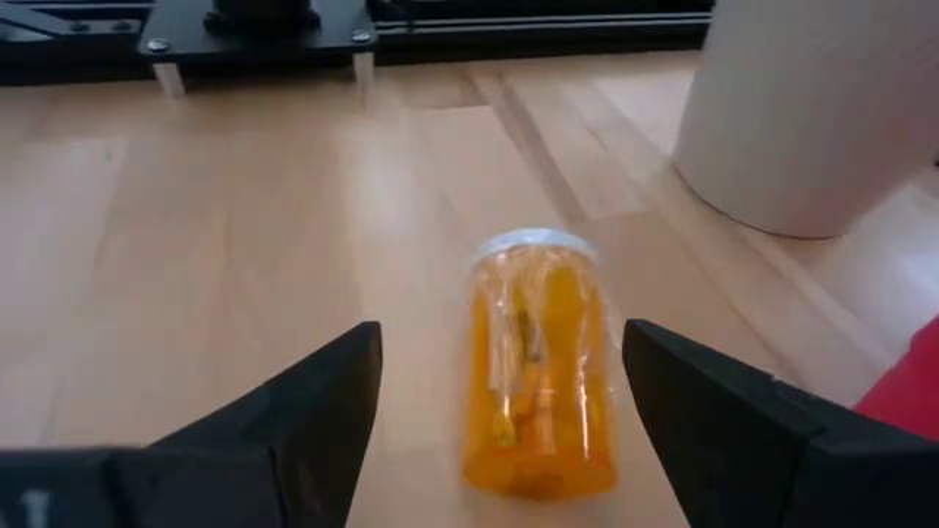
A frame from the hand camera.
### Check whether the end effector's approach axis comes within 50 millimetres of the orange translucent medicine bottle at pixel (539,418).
yes

